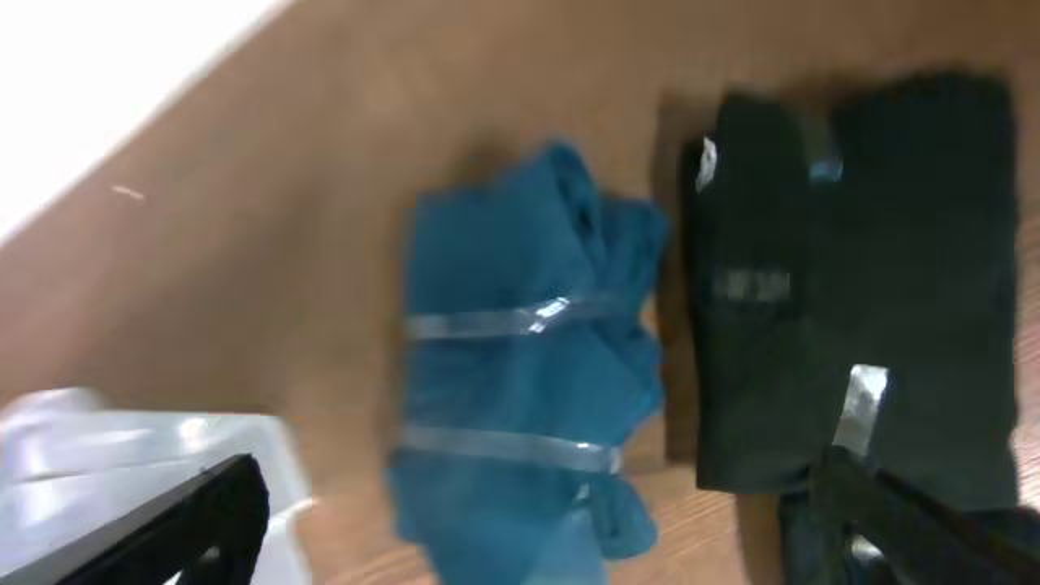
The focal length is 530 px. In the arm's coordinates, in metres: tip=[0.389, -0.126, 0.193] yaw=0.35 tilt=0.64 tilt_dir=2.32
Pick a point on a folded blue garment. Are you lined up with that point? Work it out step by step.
Folded blue garment: pixel (520, 374)
Going straight down, the gripper lands at: (605, 419)
Offset right in the picture ~ -0.038 m
Offset up in the picture ~ 0.019 m
Picture right, in the arm's axes = (cos(yaw), sin(yaw)) = (cos(0.35), sin(0.35)) = (0.939, 0.343)
Picture up, in the arm's axes = (-sin(yaw), cos(yaw)) = (-0.343, 0.939)
Move = offset right * picture right + offset up * picture up = -0.038 * (0.939, 0.343) + 0.019 * (-0.343, 0.939) = (-0.042, 0.005) m
New position = tip + move = (0.389, -0.126) + (-0.042, 0.005) = (0.347, -0.121) m
Length of the move = sqrt((-0.042)**2 + 0.005**2) = 0.042 m
Lined up (within 0.02 m)? 0.042 >= 0.02, so no
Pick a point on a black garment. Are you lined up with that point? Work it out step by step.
Black garment: pixel (860, 278)
Going straight down, the gripper lands at: (605, 419)
Offset right in the picture ~ 0.107 m
Offset up in the picture ~ 0.060 m
Picture right, in the arm's axes = (cos(yaw), sin(yaw)) = (cos(0.35), sin(0.35)) = (0.939, 0.343)
Picture up, in the arm's axes = (-sin(yaw), cos(yaw)) = (-0.343, 0.939)
Move = offset right * picture right + offset up * picture up = 0.107 * (0.939, 0.343) + 0.060 * (-0.343, 0.939) = (0.080, 0.093) m
New position = tip + move = (0.389, -0.126) + (0.080, 0.093) = (0.469, -0.033) m
Length of the move = sqrt(0.080**2 + 0.093**2) = 0.123 m
Lined up (within 0.02 m)? 0.123 >= 0.02, so no
